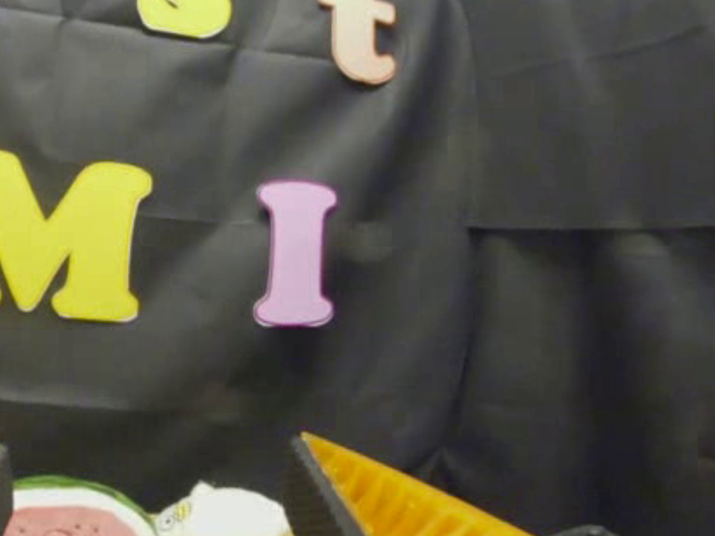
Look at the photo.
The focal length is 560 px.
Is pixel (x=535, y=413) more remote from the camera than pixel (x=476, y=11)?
no

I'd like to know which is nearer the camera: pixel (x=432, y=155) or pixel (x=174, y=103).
pixel (x=174, y=103)

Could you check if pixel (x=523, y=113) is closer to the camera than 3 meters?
yes

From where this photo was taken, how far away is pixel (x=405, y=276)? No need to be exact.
1.16 meters

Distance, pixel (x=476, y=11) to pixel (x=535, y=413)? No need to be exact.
1.05 meters

